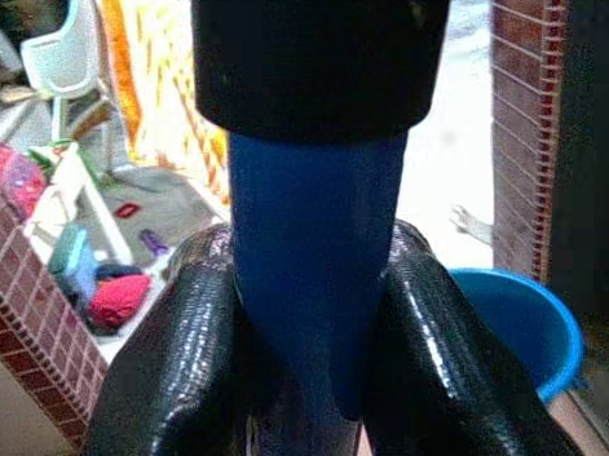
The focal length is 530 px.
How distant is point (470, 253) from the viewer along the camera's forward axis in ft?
4.170

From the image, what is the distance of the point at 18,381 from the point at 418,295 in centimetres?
100.4

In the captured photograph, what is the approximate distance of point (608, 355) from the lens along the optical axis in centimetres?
99.3

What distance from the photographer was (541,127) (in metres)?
0.795

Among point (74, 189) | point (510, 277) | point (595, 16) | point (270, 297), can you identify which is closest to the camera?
point (270, 297)

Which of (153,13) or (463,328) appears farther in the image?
(153,13)

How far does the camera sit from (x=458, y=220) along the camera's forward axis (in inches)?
54.02

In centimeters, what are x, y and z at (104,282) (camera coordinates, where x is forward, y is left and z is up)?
(139.2, 54.7, -14.8)

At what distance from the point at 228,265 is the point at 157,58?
1405mm

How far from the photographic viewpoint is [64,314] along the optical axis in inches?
38.47

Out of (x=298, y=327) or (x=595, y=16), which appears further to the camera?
(x=595, y=16)

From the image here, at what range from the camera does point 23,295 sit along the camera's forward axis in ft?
2.818

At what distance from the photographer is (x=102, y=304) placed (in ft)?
4.221

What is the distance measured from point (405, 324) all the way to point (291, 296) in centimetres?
1.5

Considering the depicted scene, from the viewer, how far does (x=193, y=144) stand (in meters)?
1.453

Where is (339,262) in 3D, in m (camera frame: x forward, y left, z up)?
(0.061, -0.004, -0.004)

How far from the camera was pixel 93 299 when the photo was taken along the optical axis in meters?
1.308

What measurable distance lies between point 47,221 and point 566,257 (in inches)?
40.08

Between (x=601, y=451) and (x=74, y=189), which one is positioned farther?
(x=74, y=189)

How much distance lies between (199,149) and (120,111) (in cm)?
24.4

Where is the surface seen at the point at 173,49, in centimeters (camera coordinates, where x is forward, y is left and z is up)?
(140.1, 35.7, 48.7)

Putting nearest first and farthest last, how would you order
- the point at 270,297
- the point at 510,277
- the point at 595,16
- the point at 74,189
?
1. the point at 270,297
2. the point at 595,16
3. the point at 510,277
4. the point at 74,189

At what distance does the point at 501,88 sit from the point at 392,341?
90.2cm
